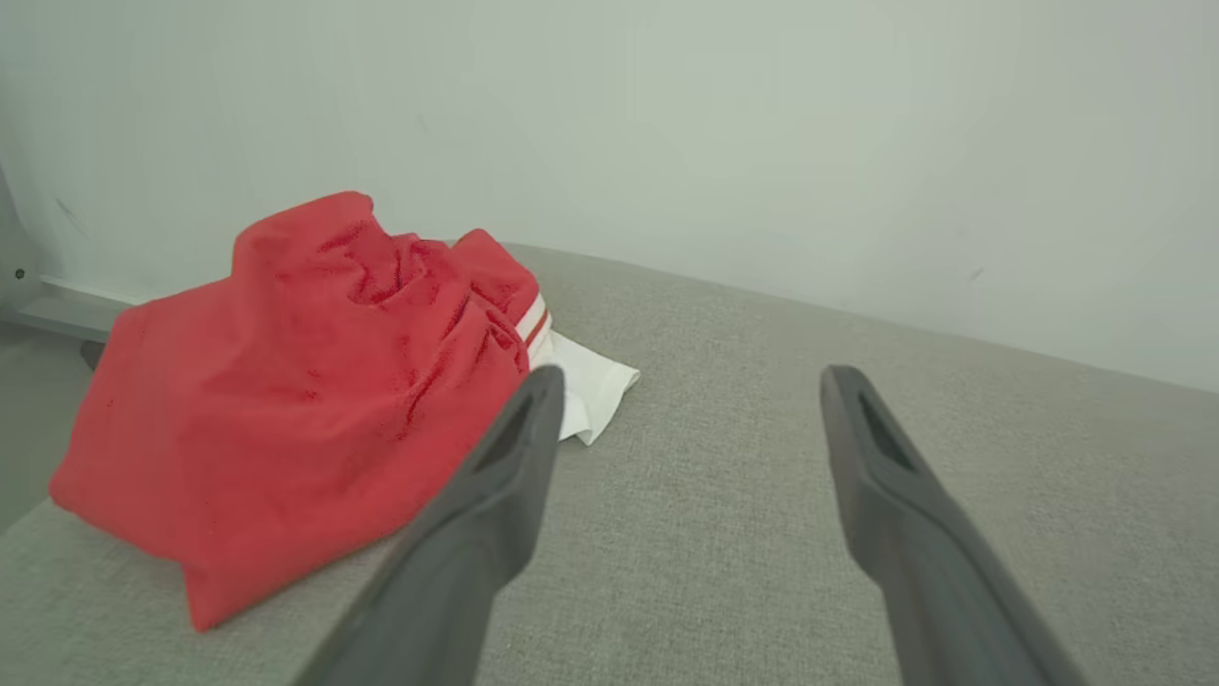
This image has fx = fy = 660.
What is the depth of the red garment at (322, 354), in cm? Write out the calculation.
Real span ~ 16.8 cm
Endpoints: (146, 550), (424, 241)
Apparent span = sqrt((424 - 146)**2 + (550 - 241)**2) = 416 px
Depth = focal length * real span / apparent span = 660 * 16.8 / 416 = 26.7 cm
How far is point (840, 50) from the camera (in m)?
0.567
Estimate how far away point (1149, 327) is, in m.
0.647
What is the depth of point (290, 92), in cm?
64.2
